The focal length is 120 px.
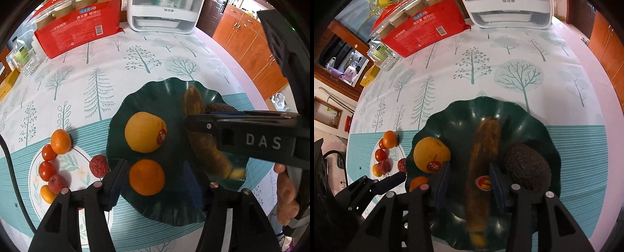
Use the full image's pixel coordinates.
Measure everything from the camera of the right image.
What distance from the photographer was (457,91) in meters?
0.223

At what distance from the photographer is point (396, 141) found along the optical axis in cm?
23.3

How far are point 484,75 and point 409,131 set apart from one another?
0.198 meters

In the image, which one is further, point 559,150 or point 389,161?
point 389,161

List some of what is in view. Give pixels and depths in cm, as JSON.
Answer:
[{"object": "avocado", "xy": [527, 167], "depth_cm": 10.3}, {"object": "browned banana", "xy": [484, 155], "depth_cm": 13.5}]

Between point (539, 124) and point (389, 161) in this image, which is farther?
point (389, 161)

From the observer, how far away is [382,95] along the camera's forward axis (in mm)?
339

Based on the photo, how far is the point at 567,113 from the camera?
0.146 m

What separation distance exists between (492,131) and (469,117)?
2.03 inches

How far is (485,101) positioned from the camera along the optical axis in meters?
0.168

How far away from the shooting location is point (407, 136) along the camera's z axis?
238 millimetres

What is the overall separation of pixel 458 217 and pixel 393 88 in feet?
1.342

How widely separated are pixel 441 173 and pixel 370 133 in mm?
385

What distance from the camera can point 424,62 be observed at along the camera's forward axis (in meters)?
0.298

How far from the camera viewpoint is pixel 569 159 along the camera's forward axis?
5.12 inches

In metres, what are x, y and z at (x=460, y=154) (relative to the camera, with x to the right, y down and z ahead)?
(-0.014, 0.033, 0.180)

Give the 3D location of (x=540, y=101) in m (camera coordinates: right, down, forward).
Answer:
(0.119, -0.053, 0.166)

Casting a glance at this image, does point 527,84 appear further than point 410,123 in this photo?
No
